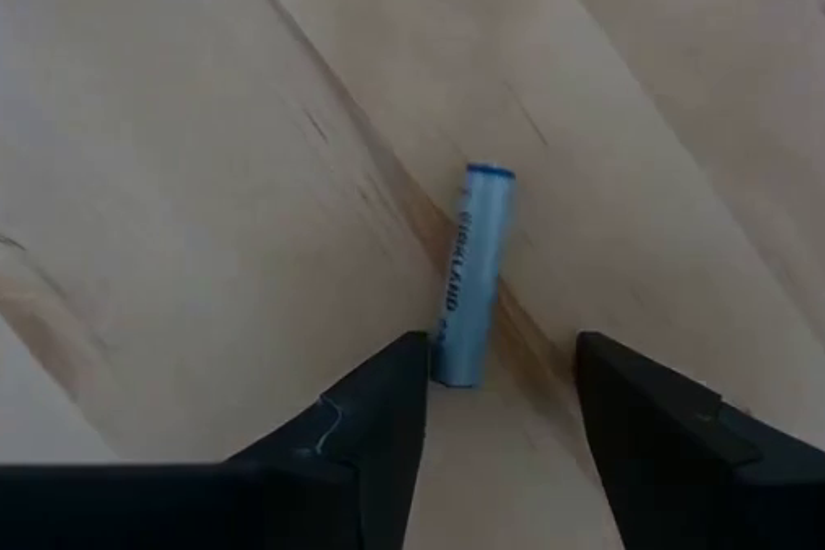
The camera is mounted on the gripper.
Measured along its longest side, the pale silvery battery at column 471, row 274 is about 4.2 centimetres.
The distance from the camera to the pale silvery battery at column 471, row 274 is 10.0 centimetres.
